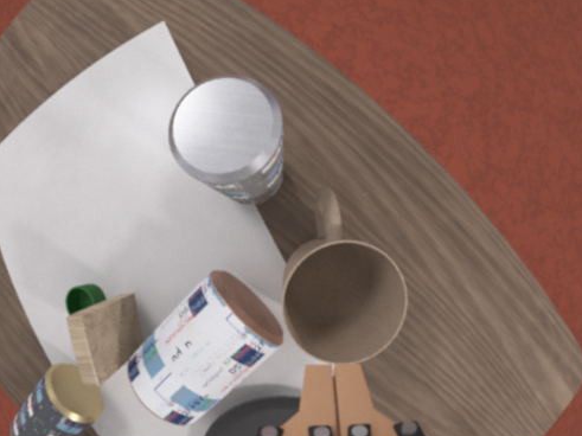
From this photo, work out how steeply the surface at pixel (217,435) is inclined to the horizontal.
29°
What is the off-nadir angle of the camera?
2°
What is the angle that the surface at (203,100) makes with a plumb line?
90°
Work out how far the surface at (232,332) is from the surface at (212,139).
0.12 m
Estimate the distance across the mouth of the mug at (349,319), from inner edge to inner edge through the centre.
0.07 m
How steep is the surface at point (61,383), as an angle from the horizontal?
90°
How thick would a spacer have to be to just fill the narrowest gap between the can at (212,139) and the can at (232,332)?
0.05 m
